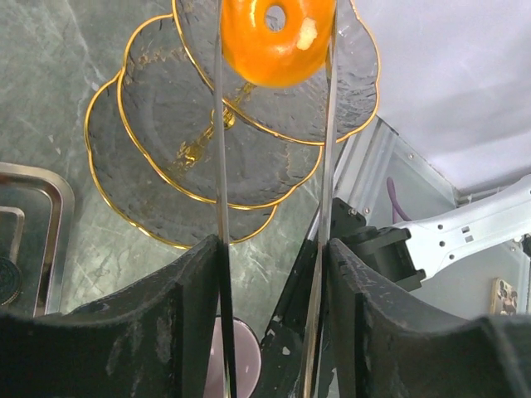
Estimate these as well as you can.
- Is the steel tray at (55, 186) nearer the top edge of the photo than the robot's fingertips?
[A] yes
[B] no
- A
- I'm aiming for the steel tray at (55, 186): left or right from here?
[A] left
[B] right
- A
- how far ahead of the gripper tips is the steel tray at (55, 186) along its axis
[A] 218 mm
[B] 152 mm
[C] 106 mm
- B
